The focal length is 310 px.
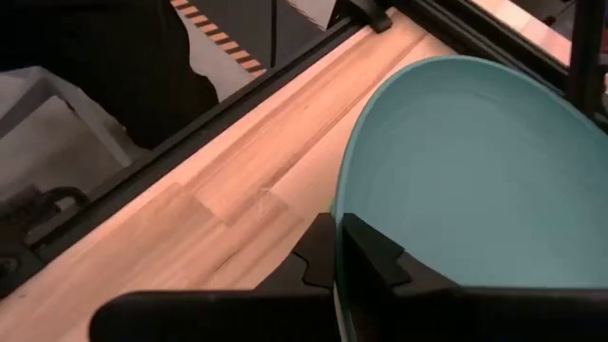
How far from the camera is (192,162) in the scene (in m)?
0.199

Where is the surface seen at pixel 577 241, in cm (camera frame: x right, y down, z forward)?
(15.4, 3.9, 17.2)

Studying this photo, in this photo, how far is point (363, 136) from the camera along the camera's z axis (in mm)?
134

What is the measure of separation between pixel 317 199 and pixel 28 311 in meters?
0.161

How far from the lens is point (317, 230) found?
3.54 inches

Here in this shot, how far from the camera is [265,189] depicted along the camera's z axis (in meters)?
0.204

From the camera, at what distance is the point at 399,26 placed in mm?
332

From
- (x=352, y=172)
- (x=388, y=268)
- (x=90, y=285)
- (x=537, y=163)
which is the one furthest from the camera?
(x=537, y=163)

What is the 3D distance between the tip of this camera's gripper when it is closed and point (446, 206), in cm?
7.9

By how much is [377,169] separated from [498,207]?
0.258 feet

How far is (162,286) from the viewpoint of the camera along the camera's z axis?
16.2 cm

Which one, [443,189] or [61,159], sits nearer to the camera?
[443,189]

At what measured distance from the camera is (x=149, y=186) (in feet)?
0.608

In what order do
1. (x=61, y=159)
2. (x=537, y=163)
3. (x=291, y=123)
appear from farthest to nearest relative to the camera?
(x=61, y=159) → (x=291, y=123) → (x=537, y=163)

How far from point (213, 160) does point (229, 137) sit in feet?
0.070

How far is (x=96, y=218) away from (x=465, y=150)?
0.207 metres

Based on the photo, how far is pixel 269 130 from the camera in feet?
0.742

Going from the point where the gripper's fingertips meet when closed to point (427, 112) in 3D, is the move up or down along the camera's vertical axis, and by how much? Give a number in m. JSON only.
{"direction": "up", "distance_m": 0.049}

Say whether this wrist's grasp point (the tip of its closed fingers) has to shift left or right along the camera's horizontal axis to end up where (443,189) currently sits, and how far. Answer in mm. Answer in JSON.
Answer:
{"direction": "right", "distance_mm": 61}

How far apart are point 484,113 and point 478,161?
0.027 metres

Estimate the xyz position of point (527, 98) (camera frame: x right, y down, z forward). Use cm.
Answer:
(12.7, -4.2, 17.3)

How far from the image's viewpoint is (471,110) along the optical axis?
0.167 meters

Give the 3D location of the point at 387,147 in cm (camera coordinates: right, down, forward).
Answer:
(3.9, -1.2, 14.6)

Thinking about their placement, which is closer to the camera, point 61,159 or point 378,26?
point 378,26

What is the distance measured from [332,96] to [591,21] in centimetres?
22.8

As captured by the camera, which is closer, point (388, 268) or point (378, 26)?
point (388, 268)

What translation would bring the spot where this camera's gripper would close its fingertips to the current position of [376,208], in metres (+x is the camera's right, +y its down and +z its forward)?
(0.022, -0.002, 0.031)
